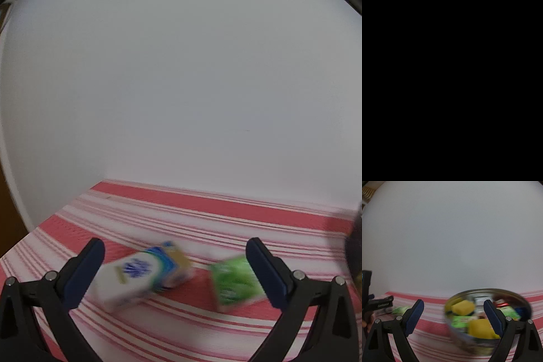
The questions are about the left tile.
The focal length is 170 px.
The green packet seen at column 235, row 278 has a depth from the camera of 179 mm.
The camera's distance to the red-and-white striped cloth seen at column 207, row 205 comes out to 382 mm.
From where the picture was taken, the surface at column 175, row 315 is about 160 mm away.
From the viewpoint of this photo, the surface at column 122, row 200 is 414 mm away.
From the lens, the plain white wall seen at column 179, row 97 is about 341 mm away.
